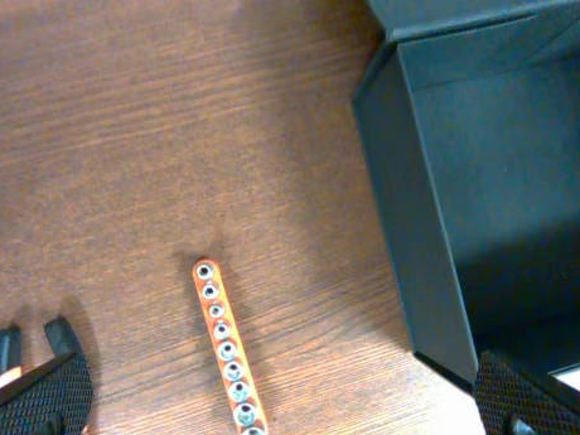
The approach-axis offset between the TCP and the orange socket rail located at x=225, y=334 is 12.6 cm.
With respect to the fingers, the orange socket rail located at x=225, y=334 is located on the left.
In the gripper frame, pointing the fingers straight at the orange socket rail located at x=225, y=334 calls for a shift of 3.7 cm to the left and 9.8 cm down.
